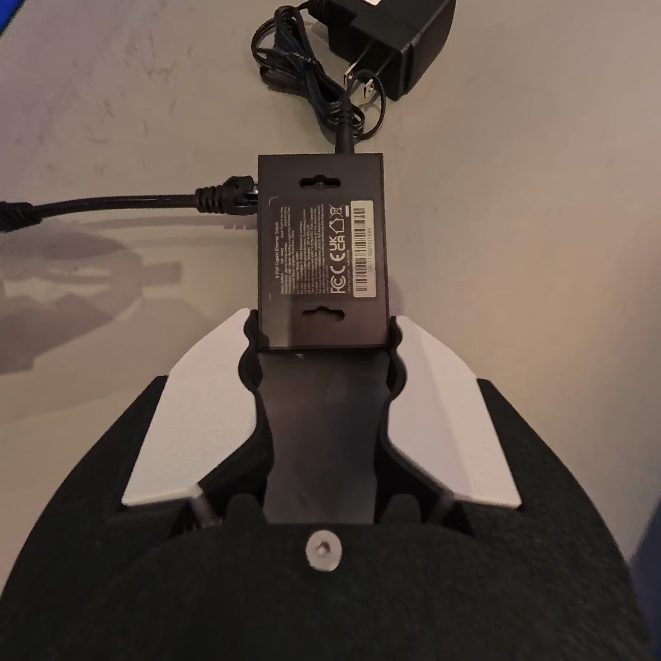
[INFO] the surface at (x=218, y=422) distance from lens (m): 0.07
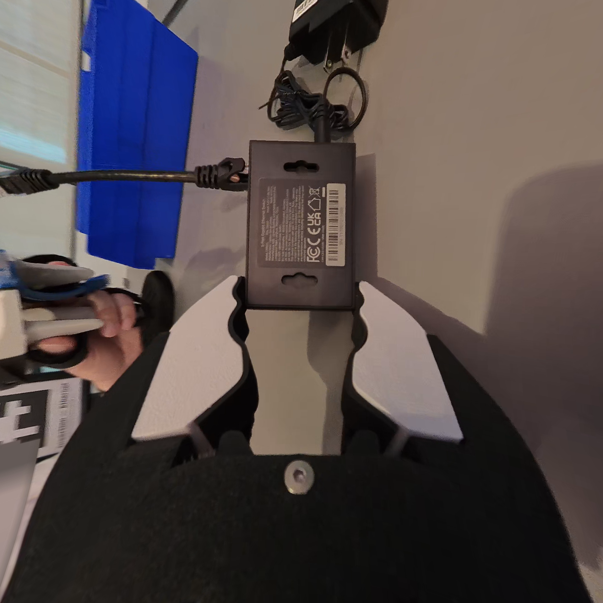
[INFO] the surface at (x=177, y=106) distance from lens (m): 0.32
